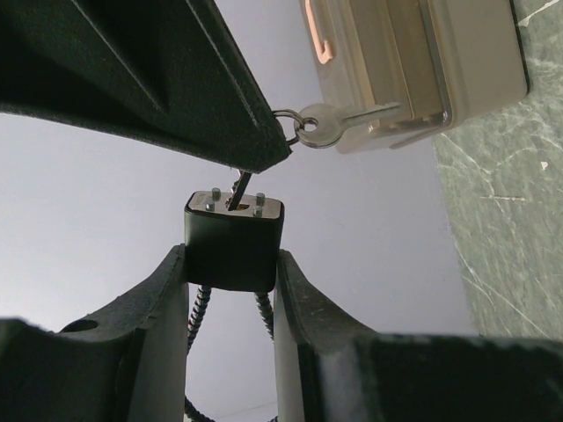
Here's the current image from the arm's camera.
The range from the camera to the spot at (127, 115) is 0.10 meters.
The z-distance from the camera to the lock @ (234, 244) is 0.13 meters.
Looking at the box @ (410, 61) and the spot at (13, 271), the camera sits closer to the box @ (410, 61).
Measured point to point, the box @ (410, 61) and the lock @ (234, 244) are 0.45 meters apart.
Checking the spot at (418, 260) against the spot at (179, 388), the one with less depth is the spot at (179, 388).
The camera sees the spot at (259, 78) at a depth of 0.75 meters.
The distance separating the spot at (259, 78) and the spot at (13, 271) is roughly 0.60 meters.
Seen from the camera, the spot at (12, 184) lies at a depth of 0.67 meters.
